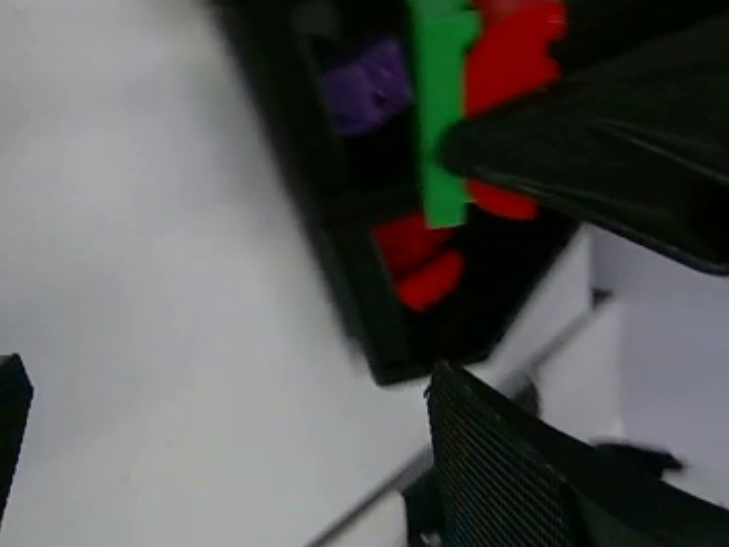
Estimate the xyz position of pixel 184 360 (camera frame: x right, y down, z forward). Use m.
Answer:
(-0.088, 0.043, 0.390)

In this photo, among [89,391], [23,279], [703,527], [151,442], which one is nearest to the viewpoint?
[703,527]

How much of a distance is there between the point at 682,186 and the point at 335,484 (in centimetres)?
34.2

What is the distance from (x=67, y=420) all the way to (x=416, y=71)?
226 millimetres

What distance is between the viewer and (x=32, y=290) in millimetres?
316

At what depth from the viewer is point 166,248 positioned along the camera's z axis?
1.221 ft

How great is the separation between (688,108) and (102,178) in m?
0.233

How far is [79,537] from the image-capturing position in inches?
13.76

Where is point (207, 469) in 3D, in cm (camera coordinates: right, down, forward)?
(-8.1, 10.2, 41.2)

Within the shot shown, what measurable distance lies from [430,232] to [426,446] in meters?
0.193

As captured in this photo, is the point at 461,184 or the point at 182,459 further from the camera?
the point at 182,459

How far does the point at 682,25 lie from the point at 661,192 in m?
0.054

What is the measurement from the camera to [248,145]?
410 mm

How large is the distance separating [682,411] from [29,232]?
0.715 meters

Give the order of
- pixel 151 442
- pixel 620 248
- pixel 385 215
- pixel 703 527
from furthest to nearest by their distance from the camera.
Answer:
1. pixel 620 248
2. pixel 385 215
3. pixel 151 442
4. pixel 703 527

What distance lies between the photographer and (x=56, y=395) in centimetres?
33.2

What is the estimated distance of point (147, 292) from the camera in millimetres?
367

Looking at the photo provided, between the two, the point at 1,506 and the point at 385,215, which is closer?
the point at 1,506

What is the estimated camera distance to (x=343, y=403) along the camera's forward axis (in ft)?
1.642

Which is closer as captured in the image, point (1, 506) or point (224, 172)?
point (1, 506)

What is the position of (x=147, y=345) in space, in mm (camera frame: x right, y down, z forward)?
(-102, 34, 370)

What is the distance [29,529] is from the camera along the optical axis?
328 millimetres

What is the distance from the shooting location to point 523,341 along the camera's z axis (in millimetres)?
697
